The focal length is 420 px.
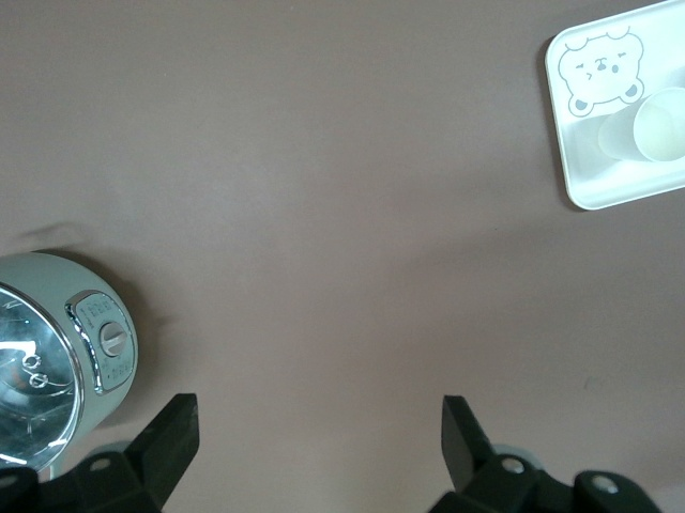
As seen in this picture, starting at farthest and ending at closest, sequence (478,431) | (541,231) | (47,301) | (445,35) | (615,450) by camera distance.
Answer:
(615,450) → (541,231) → (445,35) → (47,301) → (478,431)

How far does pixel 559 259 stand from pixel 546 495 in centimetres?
50.6

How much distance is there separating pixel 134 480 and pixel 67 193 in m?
0.55

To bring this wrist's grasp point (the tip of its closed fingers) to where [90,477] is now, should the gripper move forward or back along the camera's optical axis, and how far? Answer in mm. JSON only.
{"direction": "back", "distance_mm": 62}

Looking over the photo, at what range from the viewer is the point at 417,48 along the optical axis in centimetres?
50.4

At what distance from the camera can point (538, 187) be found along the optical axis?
53.0cm

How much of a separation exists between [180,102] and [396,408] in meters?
0.50

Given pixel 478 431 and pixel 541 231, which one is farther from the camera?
pixel 541 231

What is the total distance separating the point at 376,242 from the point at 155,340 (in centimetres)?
33.3

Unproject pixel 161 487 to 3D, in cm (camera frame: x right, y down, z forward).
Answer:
(-5.6, 6.9, 12.4)

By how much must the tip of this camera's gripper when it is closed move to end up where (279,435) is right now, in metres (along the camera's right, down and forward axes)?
(-0.084, 0.188, 0.429)

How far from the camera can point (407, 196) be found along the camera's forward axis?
21.02 inches

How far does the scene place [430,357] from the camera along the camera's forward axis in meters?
0.57

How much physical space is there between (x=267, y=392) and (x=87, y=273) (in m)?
0.28

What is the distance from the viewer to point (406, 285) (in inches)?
21.80

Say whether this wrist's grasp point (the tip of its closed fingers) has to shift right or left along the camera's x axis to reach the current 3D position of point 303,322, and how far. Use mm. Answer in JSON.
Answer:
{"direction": "left", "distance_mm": 47}

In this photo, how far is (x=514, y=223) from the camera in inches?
21.19

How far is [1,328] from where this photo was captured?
48.2cm

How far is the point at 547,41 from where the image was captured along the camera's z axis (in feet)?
1.64

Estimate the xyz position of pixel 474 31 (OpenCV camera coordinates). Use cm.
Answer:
(15.6, -27.9, 50.0)

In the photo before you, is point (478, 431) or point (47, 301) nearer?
point (478, 431)

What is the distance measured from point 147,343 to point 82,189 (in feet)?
0.73

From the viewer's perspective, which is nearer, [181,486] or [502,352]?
[502,352]

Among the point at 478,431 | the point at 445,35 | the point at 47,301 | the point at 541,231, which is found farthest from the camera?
the point at 541,231

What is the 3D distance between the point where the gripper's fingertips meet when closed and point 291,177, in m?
0.41

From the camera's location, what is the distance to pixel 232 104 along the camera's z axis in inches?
20.38

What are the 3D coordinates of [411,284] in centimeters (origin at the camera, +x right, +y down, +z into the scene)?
(8.7, 3.2, 55.4)
